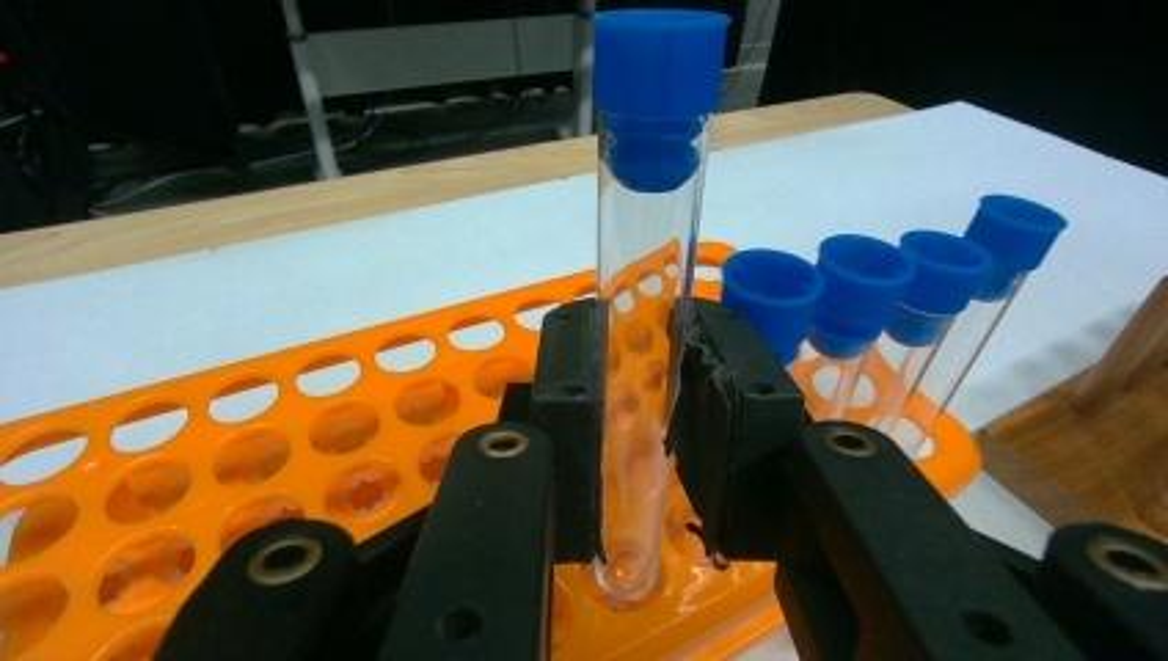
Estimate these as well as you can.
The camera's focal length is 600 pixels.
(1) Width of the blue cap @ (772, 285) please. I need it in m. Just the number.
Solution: 0.014
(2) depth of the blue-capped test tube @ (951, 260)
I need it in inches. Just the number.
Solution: 4.6
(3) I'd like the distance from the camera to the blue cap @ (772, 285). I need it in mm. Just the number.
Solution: 88
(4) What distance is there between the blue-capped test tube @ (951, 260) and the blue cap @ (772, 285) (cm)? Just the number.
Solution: 5.3
